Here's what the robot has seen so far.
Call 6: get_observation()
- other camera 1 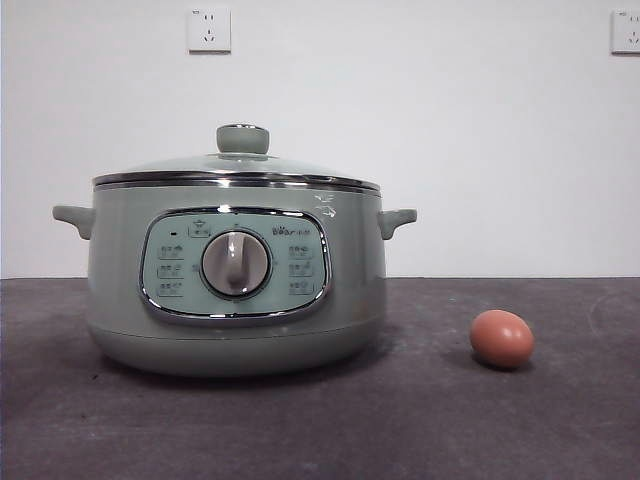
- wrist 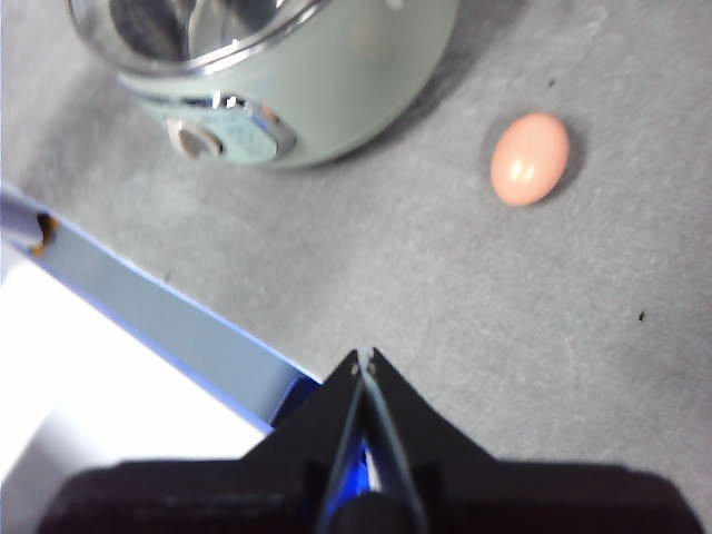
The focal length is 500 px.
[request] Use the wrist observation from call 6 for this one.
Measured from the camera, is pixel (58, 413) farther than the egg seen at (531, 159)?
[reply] yes
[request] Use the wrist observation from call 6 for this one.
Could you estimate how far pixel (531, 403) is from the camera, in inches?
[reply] 11.7 inches
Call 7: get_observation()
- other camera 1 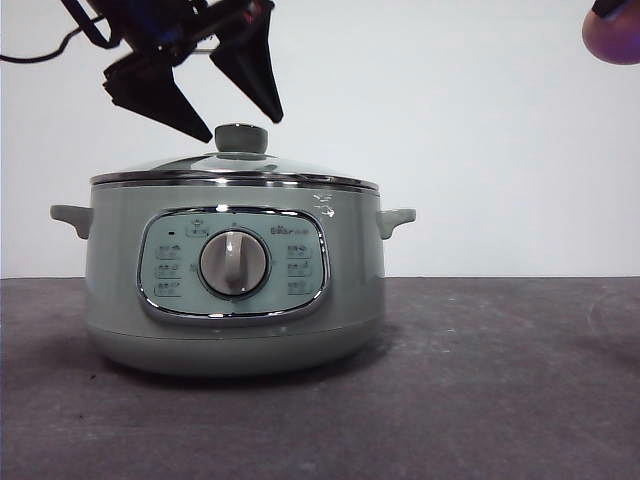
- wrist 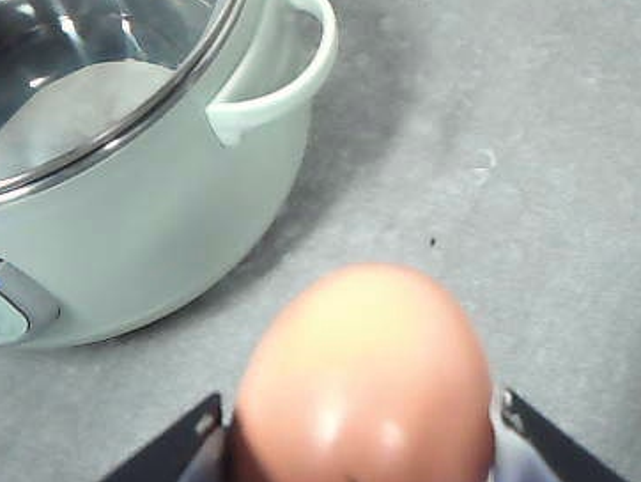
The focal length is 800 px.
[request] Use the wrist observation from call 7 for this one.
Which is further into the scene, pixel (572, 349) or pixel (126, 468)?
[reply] pixel (572, 349)
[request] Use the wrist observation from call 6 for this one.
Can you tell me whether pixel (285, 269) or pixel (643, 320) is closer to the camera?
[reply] pixel (643, 320)
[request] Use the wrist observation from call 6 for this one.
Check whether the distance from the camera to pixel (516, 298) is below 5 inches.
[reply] no
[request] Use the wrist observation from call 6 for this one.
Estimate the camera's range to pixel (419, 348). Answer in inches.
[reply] 13.0 inches
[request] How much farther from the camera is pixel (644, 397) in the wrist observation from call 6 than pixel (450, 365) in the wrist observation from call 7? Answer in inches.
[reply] 6.2 inches
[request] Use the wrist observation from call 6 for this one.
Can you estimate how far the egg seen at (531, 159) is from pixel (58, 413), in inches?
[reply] 16.3 inches
